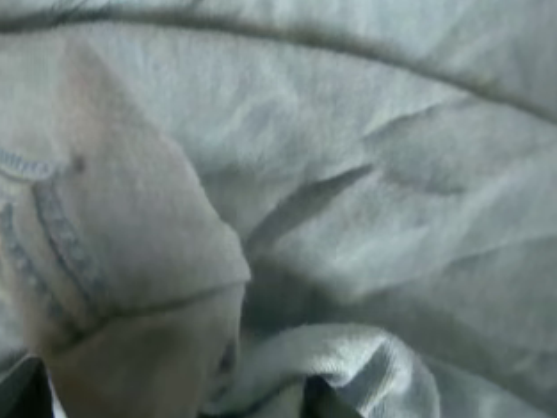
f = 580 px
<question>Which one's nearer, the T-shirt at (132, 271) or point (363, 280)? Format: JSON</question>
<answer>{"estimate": "T-shirt at (132, 271)"}</answer>
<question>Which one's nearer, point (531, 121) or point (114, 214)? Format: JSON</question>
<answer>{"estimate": "point (114, 214)"}</answer>
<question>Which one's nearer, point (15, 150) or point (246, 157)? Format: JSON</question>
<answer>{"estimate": "point (15, 150)"}</answer>
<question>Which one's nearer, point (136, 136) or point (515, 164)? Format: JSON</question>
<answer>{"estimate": "point (136, 136)"}</answer>
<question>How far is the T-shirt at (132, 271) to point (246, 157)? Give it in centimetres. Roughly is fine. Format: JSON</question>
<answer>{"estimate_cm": 4}</answer>
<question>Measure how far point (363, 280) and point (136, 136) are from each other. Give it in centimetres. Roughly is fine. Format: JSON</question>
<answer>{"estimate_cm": 6}</answer>
